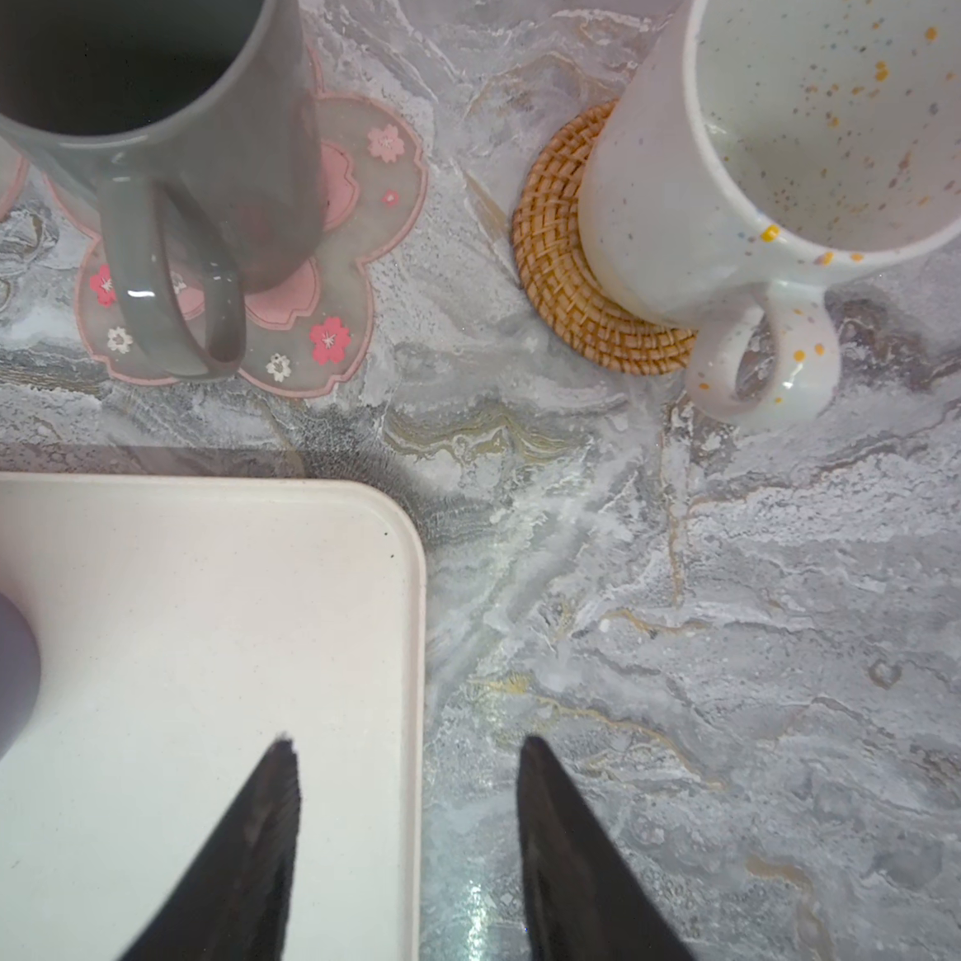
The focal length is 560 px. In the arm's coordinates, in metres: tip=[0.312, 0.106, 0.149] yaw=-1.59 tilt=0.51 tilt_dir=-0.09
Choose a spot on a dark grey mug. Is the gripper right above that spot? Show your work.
Dark grey mug: pixel (166, 130)
Spot straight below the gripper: (386, 601)
Offset right in the picture: about -0.046 m
Offset up in the picture: about 0.113 m
Picture right, in the arm's axes = (cos(yaw), sin(yaw)) = (cos(-1.59), sin(-1.59)) = (-0.019, -1.000)
Picture up, in the arm's axes = (-sin(yaw), cos(yaw)) = (1.000, -0.019)
Move = offset right * picture right + offset up * picture up = -0.046 * (-0.019, -1.000) + 0.113 * (1.000, -0.019) = (0.114, 0.044) m
Target = tip + move = (0.312, 0.106) + (0.114, 0.044) = (0.426, 0.150) m
Length of the move = sqrt(0.114^2 + 0.044^2) = 0.122 m
Lined up (within 0.02 m)? 0.122 >= 0.02, so no
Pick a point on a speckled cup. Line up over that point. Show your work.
Speckled cup: pixel (809, 141)
Spot straight below the gripper: (386, 601)
Offset right in the picture: about 0.152 m
Offset up in the picture: about 0.158 m
Picture right, in the arm's axes = (cos(yaw), sin(yaw)) = (cos(-1.59), sin(-1.59)) = (-0.019, -1.000)
Picture up, in the arm's axes = (-sin(yaw), cos(yaw)) = (1.000, -0.019)
Move = offset right * picture right + offset up * picture up = 0.152 * (-0.019, -1.000) + 0.158 * (1.000, -0.019) = (0.155, -0.155) m
Target = tip + move = (0.312, 0.106) + (0.155, -0.155) = (0.467, -0.049) m
Length of the move = sqrt(0.155^2 + (-0.155)^2) = 0.219 m
Already lined up (within 0.02 m)? 0.219 >= 0.02, so no
